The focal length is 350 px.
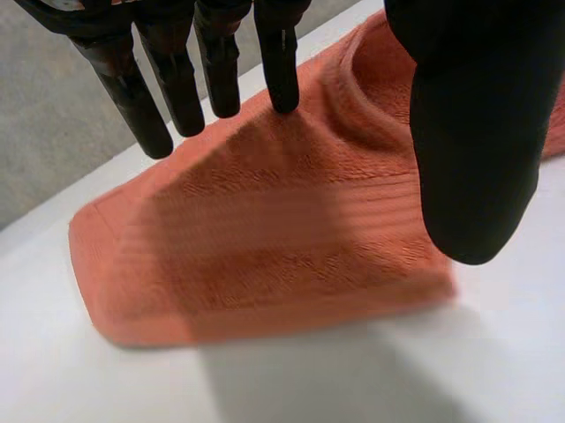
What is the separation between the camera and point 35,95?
49.7 cm

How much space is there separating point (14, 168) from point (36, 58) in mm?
165

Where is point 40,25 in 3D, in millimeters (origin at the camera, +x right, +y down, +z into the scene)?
(-334, -260, 472)

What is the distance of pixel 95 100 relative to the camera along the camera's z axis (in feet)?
1.768

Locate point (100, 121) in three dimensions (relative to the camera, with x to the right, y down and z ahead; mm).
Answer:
(-294, -150, 552)

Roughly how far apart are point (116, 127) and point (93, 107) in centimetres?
4.3

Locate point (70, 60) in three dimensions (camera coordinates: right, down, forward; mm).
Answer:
(-312, -226, 503)

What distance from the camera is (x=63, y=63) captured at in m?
0.499

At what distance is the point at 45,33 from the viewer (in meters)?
0.478

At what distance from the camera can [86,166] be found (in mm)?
566

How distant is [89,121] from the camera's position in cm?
54.5

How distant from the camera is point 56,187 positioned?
55.3cm

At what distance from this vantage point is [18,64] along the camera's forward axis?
475 millimetres

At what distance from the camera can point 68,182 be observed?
55.8cm
